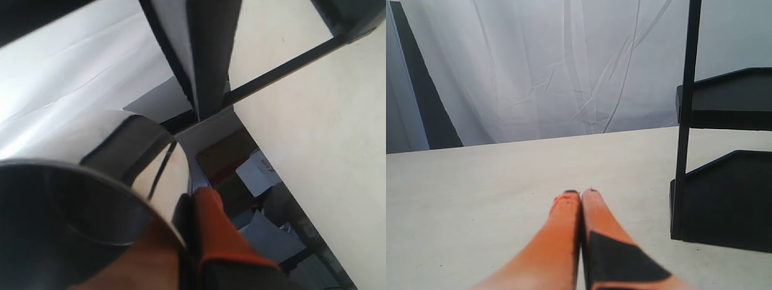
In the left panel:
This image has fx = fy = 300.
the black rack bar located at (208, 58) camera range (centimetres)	15
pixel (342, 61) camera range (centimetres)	34
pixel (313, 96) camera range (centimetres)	45
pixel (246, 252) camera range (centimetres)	8
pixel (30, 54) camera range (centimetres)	66
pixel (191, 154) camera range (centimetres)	206
